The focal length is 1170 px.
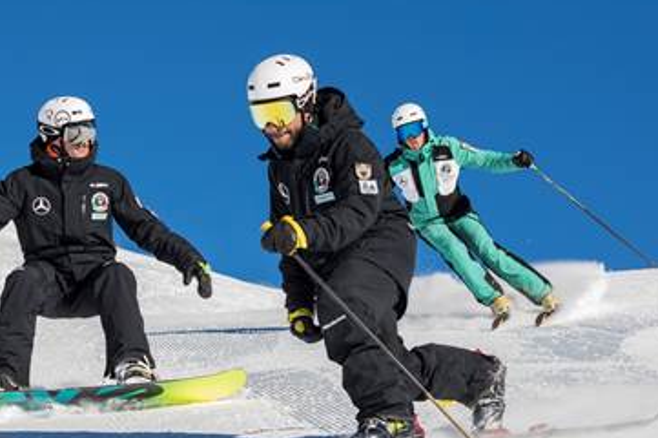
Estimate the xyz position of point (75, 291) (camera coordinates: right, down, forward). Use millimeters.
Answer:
(-1522, 432, 6934)

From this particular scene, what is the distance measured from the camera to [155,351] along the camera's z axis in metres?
8.71

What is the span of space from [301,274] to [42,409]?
190cm

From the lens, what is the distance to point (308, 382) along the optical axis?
661 cm

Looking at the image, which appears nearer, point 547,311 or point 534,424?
point 534,424

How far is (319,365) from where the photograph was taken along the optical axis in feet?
23.8

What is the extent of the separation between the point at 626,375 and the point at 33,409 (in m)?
3.32

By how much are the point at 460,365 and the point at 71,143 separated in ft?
10.6

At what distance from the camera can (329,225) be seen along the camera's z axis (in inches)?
178

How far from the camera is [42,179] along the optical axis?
23.4 ft

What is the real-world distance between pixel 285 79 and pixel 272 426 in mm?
1651

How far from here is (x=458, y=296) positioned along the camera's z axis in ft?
40.9

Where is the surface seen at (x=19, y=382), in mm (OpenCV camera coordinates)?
(-1721, 907, 6378)

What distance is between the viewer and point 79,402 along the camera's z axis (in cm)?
608

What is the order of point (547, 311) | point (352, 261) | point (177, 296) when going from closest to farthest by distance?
point (352, 261), point (547, 311), point (177, 296)

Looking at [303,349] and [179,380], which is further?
[303,349]

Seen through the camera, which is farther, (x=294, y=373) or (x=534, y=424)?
(x=294, y=373)

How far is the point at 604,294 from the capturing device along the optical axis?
11.1m

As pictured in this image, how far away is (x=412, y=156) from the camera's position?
10.6 meters

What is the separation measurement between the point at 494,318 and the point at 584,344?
2141 millimetres

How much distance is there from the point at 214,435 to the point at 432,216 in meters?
5.71

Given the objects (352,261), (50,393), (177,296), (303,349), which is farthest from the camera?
(177,296)

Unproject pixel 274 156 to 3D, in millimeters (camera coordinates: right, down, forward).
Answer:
(-234, -268, 4990)
